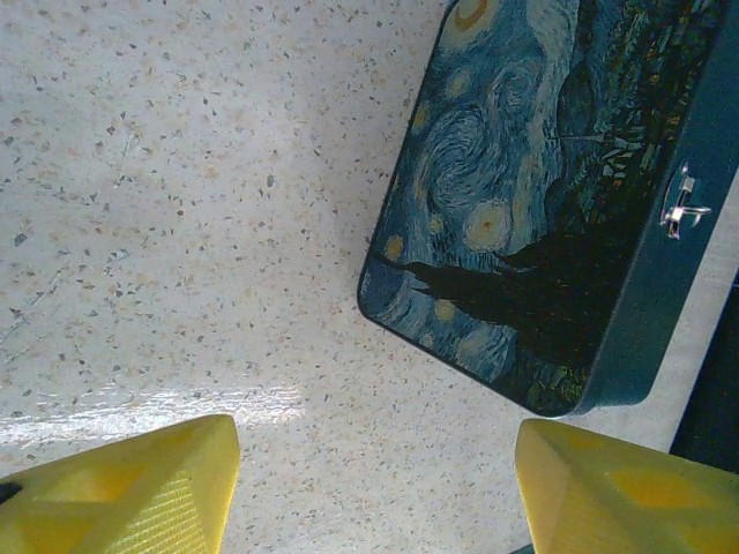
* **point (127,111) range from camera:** 163mm
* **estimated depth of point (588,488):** 64mm
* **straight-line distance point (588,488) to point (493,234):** 133mm
